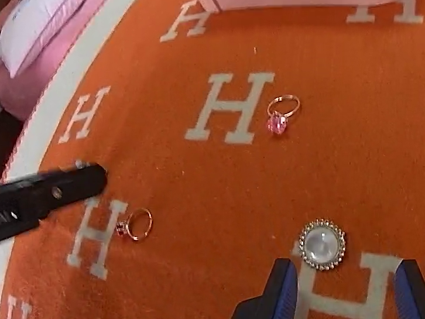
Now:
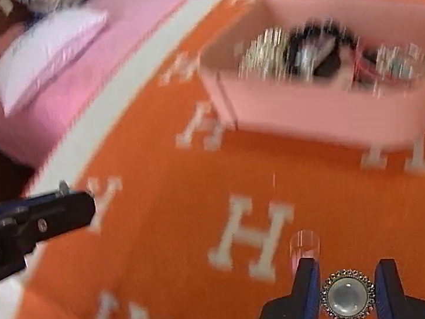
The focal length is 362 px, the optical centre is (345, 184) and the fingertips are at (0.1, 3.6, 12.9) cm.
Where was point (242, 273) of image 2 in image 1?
[218, 144]
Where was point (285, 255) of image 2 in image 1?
[263, 119]
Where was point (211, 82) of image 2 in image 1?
out of view
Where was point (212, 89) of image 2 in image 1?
out of view
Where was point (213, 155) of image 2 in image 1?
[195, 42]
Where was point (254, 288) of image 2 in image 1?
[230, 154]
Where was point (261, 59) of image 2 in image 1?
out of view
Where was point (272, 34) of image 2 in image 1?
out of view
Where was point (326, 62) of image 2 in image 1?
out of view
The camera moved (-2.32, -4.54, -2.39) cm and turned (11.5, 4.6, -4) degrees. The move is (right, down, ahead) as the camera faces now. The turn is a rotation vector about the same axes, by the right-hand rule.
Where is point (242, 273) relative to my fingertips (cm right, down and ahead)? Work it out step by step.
Same point in image 1: (218, 144)
Lens distortion: too large to triangulate
Depth ~ 21.8 cm
Right of the camera ~ -6.6 cm
Down from the camera ~ 5.7 cm
Offset = (right, down, depth) - fingertips = (-6.6, 5.7, 21.8) - (0.1, 3.6, 12.9) = (-6.7, 2.1, 8.9) cm
If I closed now, would that point be between the fingertips? no
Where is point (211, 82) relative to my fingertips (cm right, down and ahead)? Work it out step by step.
Same point in image 1: out of view, so can't triangulate
Depth ~ 26.8 cm
Right of the camera ~ -10.8 cm
Down from the camera ~ -8.2 cm
Offset = (right, down, depth) - fingertips = (-10.8, -8.2, 26.8) - (0.1, 3.6, 12.9) = (-10.9, -11.8, 13.9) cm
If I closed now, would that point be between the fingertips? no
